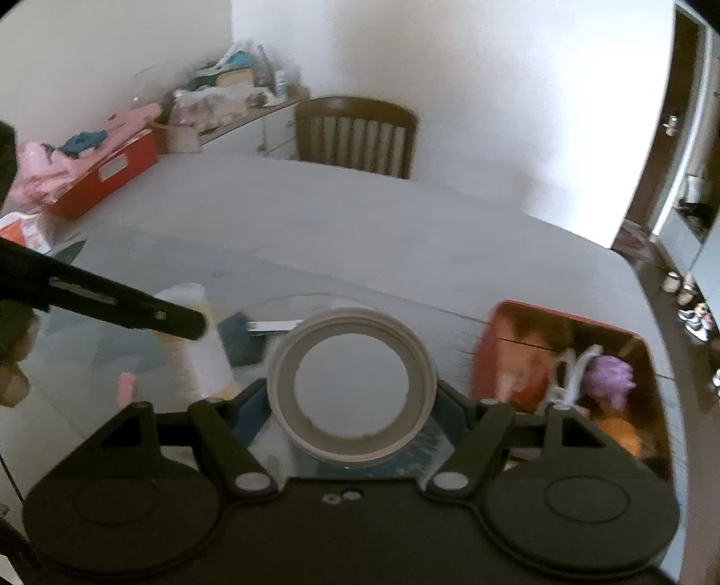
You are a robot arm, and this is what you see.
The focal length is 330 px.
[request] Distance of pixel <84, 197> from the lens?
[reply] 510 mm
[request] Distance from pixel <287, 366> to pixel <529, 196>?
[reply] 1226 mm
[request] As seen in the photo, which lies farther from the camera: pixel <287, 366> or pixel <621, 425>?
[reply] Pixel <621, 425>
